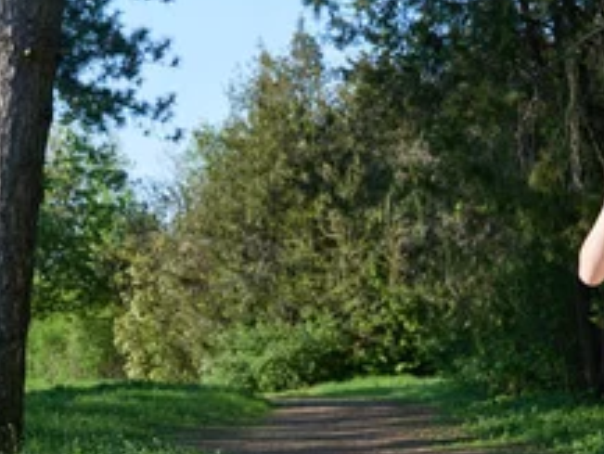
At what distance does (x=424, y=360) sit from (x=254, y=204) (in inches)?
247

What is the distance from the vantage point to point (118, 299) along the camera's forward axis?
50.0m

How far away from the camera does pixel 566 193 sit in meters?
15.6

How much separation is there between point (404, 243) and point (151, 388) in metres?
8.79

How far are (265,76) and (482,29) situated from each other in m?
26.8

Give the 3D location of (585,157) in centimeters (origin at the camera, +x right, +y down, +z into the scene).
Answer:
(288, -71, 1531)

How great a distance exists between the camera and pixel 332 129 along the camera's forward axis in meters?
41.2

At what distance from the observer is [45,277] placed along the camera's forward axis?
1708 inches

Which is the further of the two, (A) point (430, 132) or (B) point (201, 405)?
(B) point (201, 405)

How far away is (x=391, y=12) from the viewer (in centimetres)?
1687

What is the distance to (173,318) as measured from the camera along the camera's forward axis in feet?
152

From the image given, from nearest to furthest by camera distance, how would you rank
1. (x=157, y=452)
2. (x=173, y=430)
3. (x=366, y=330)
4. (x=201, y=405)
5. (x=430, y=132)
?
(x=157, y=452) → (x=430, y=132) → (x=173, y=430) → (x=201, y=405) → (x=366, y=330)

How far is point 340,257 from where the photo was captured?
134 feet

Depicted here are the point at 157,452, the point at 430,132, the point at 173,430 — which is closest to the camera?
the point at 157,452

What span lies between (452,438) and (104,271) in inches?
1137

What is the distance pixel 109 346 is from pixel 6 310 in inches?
1670

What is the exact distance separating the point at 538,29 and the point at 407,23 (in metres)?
1.46

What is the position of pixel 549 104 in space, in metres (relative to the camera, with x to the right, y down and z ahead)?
(2.59, -1.28, 15.82)

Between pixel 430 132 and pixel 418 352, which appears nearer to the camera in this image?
pixel 430 132

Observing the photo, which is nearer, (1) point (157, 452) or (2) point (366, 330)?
(1) point (157, 452)

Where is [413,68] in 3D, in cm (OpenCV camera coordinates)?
(126, -179, 1714)

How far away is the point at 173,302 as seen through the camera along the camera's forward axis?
4623cm

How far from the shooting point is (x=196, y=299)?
4490 cm
